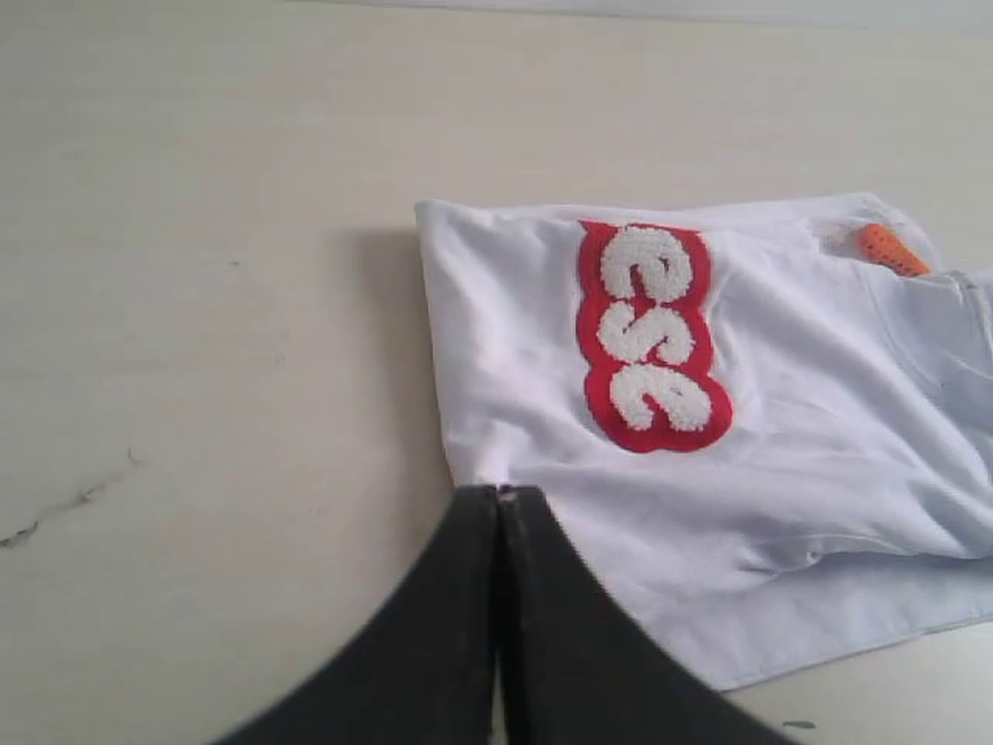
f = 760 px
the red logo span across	66 mm
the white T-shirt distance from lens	359 mm
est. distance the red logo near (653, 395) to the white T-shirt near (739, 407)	42 mm
